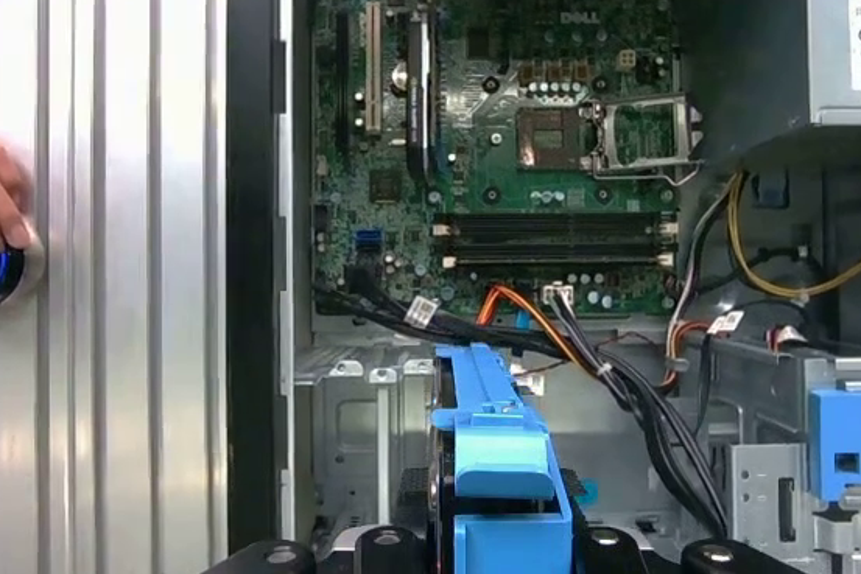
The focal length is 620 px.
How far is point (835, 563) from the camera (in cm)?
26.7
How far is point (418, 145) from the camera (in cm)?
34.7
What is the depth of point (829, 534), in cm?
26.4
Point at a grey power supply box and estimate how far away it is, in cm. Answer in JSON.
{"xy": [810, 8], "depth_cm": 27.7}
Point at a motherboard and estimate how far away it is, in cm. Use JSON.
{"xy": [502, 125], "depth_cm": 41.6}
